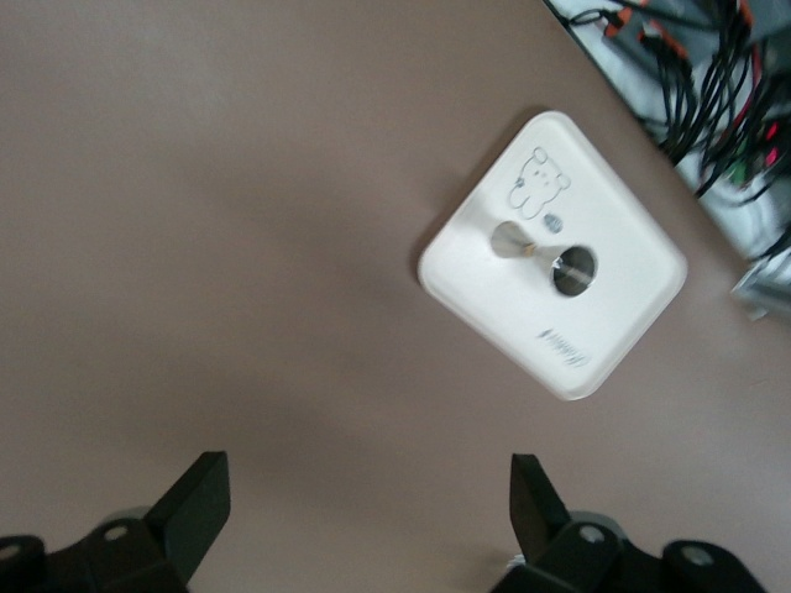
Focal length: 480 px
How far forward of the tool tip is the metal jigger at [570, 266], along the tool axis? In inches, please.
about 9.8 inches
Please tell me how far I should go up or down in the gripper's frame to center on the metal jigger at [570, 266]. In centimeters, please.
up by 7.1 centimeters
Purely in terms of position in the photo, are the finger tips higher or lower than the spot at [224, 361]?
lower
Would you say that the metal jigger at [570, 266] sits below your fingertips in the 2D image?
no
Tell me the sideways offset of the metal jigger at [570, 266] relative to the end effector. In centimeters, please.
right by 15.5 centimeters
